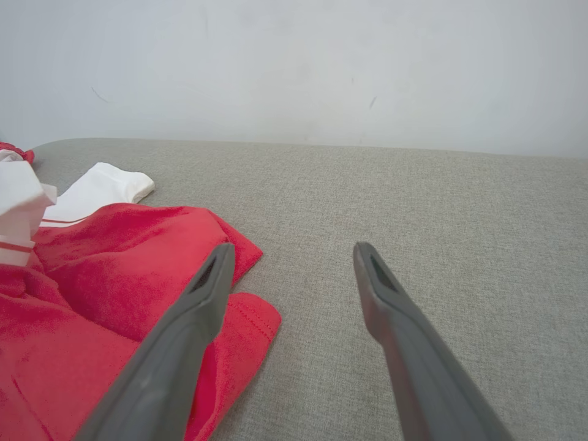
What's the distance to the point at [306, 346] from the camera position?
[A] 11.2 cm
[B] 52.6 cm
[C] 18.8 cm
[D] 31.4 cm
C
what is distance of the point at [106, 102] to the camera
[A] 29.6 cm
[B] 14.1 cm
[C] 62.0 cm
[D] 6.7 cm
C
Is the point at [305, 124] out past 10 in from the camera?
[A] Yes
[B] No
A
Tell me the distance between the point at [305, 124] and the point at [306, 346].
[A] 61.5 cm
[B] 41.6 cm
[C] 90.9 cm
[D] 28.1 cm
B
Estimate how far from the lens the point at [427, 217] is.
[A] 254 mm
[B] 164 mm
A
